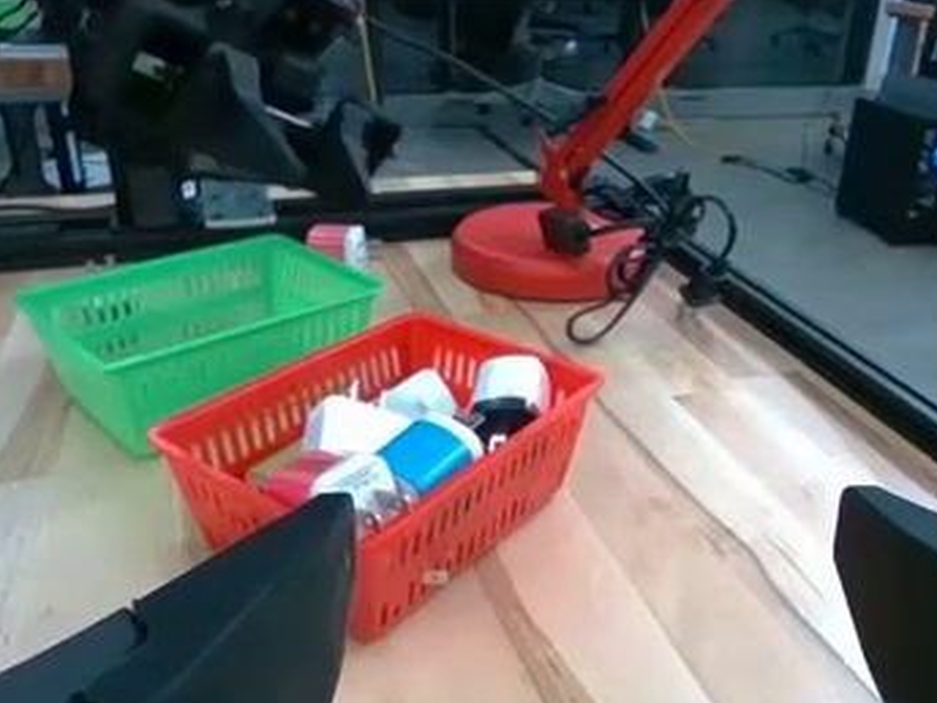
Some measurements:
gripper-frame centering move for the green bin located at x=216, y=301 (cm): left 20; down 7
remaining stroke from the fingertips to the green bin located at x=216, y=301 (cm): 40
